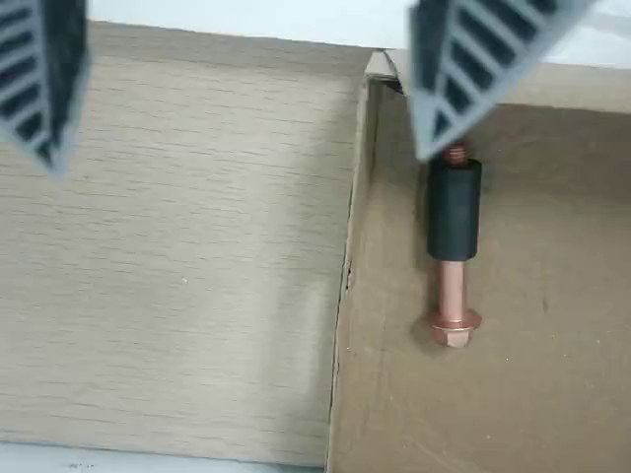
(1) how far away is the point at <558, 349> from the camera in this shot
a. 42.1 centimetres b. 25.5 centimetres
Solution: b
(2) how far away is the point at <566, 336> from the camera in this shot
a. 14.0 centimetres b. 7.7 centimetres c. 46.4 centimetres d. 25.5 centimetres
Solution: d
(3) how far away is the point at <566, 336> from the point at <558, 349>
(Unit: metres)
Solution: 0.009 metres
